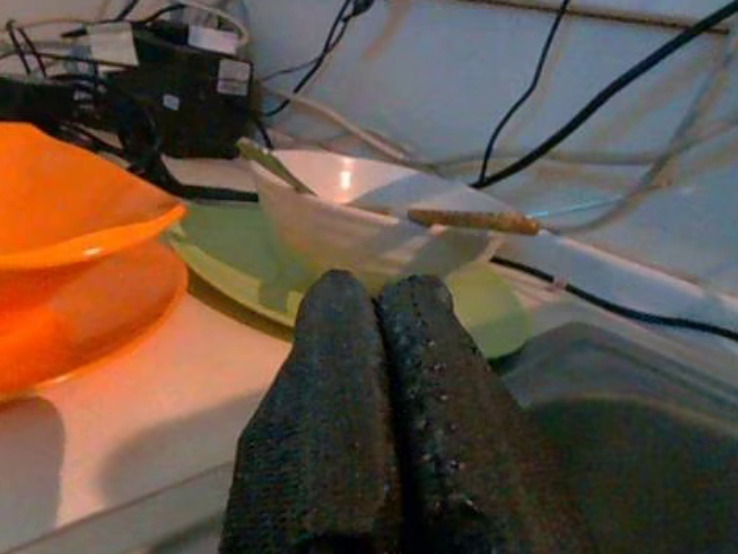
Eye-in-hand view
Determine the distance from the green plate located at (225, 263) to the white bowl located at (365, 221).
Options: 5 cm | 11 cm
11 cm
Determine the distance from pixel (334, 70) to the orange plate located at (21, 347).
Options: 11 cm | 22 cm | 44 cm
44 cm
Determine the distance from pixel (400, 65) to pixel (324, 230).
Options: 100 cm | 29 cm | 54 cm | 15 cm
29 cm
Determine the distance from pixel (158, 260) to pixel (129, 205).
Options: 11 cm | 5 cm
5 cm
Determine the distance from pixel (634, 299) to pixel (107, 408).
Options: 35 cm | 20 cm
35 cm
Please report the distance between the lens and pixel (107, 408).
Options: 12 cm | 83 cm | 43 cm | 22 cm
22 cm
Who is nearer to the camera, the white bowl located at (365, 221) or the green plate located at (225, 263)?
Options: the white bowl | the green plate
the white bowl
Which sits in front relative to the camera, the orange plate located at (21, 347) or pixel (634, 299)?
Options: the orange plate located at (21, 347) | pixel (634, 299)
the orange plate located at (21, 347)
